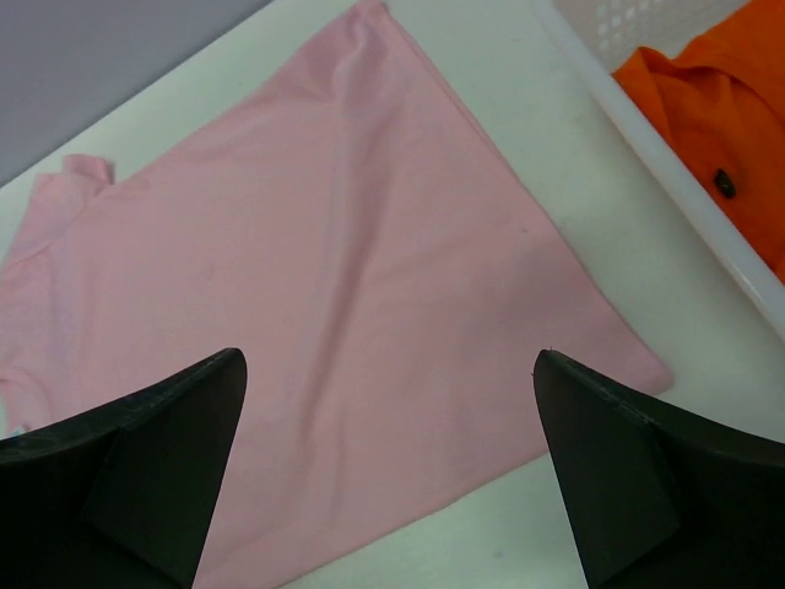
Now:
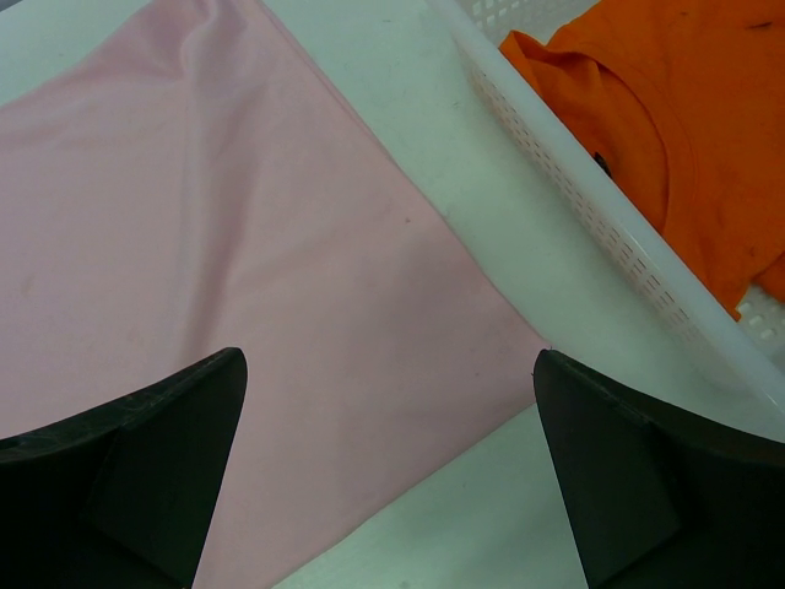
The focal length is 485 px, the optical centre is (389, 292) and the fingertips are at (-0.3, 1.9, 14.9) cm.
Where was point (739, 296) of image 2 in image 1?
out of view
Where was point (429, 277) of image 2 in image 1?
[541, 284]
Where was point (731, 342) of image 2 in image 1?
out of view
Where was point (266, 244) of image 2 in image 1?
[396, 248]
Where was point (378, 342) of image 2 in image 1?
[489, 341]
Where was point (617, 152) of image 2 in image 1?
[743, 169]
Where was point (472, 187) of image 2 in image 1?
[589, 200]
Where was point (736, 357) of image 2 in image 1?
out of view
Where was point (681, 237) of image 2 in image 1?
out of view
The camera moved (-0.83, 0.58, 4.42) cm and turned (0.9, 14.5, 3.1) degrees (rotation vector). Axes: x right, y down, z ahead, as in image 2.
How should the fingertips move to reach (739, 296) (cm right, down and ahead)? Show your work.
Match in image 1: out of view, so can't triangulate
Depth ~ 27.1 cm
Right of the camera ~ 19.8 cm
Down from the camera ~ 0.2 cm
From the fingertips = (right, down, depth) - fingertips = (19.8, 0.2, 27.1) - (-0.3, 1.9, 14.9) = (20.1, -1.7, 12.2) cm
Is that point where the fingertips would close? no
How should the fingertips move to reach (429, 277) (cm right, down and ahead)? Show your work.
Match in image 1: (541, 284)
Lens distortion: small
Without the rotation = (541, 284) rotated by (-0.9, -14.5, -3.1) degrees = (413, 287)
Parallax in x = 413 - 429 = -16 px
Pixels from centre = 413 - 389 = 24 px
Depth = (focal length * move right - pixels from centre * move ahead) / parallax = (485 * (-0.83) - 24 * 4.42) / (-16) = (-402.55 - 106.08) / (-16) = -508.63 / (-16) = 31.8 cm
Right of the camera = (x - centre x) * depth / focal length = (429 - 389) * 31.8 / 485 = 2.6 cm
Down from the camera = (y - centre y) * depth / focal length = (277 - 292) * 31.8 / 485 = -1.0 cm
From the fingertips = (right, down, depth) - fingertips = (2.6, -1.0, 31.8) - (-0.3, 1.9, 14.9) = (2.9, -2.9, 16.9) cm
Is that point where the fingertips would close? no
